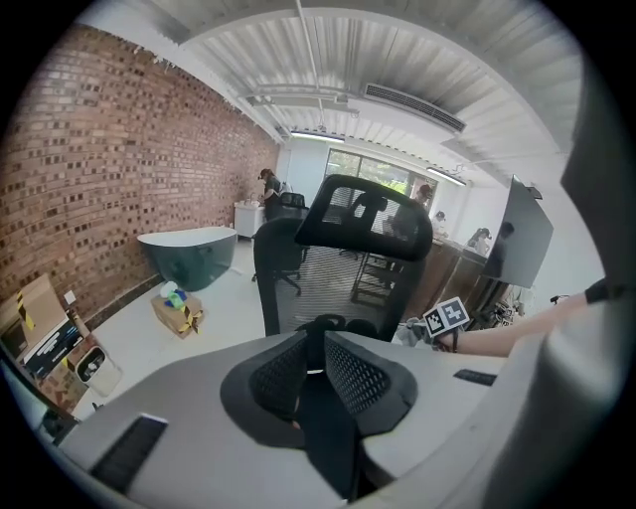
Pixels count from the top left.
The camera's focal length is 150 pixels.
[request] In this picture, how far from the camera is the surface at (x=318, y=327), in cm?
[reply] 38.9
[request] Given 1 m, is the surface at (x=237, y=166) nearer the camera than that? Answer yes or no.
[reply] no
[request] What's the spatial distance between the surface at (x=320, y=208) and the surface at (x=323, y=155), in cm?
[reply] 411.1
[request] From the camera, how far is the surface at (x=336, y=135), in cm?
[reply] 308.5
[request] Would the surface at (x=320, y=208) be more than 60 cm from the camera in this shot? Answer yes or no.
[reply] no
